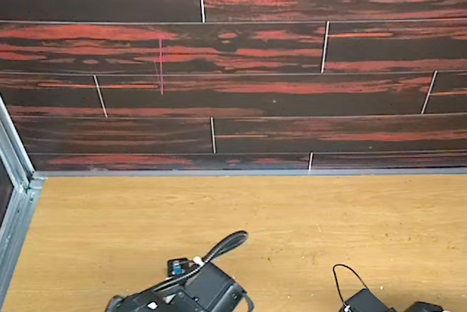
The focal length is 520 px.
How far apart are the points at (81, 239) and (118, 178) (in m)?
0.184
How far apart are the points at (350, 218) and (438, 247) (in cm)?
19.2
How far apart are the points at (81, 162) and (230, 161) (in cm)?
35.0
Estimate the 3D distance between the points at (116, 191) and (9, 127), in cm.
26.6
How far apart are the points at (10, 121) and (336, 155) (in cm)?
73.2
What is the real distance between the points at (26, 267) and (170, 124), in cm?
42.3
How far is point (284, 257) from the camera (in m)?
1.080
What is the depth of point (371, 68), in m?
1.027
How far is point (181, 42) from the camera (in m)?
0.975
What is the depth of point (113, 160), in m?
1.237
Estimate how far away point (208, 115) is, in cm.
111.5
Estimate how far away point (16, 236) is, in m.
1.147
